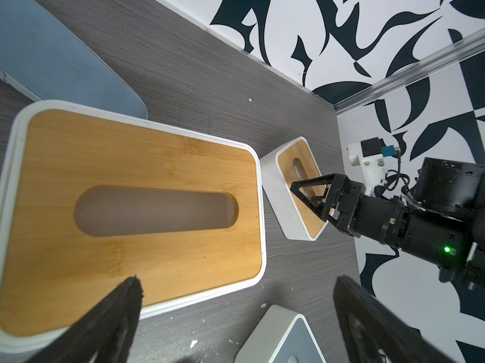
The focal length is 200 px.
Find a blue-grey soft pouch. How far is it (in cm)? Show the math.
Position in the image: (17, 39)
Edge pixels: (26, 96), (67, 28)
Apparent size = √((67 − 26)² + (96 − 28)²) = 79 px
Physical size ≈ 8.4 cm
Depth = focal length × physical size / apparent size = 200 × 8.4 / 79 = 21.3 cm
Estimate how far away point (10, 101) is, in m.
0.221
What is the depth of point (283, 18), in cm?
44.8
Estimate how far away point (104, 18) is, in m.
0.300
